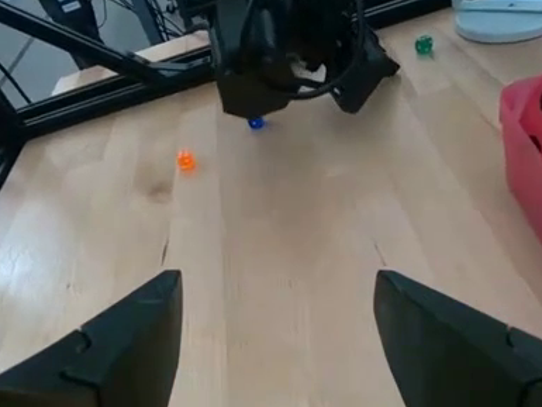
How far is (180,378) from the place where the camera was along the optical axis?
0.286m

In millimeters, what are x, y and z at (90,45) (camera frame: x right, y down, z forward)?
(-216, -189, 537)

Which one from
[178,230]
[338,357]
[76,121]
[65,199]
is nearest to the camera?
[338,357]

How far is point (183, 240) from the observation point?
1.245ft

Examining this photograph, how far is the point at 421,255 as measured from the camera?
309 millimetres

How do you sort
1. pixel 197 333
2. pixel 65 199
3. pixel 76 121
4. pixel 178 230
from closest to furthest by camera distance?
pixel 197 333 → pixel 178 230 → pixel 65 199 → pixel 76 121

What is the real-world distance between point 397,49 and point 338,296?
0.323 metres

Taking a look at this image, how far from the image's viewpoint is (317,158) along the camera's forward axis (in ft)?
1.351

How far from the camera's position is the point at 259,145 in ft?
1.478

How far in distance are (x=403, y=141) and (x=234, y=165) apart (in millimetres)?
154

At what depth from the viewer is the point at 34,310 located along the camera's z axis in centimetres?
36.4

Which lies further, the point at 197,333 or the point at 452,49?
the point at 452,49

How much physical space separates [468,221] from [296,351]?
147 mm

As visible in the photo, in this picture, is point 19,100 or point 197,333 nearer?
point 197,333

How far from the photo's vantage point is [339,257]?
0.326m

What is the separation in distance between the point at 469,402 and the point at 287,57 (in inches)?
11.85

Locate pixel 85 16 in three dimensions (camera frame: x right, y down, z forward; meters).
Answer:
(-0.749, -0.753, 1.802)

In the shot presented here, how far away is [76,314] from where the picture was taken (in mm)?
349

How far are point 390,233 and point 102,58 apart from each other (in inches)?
16.32

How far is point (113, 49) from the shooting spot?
551 mm

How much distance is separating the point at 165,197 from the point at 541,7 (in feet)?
1.355

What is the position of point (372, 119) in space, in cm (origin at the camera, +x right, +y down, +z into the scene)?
(9.3, -7.8, 43.4)
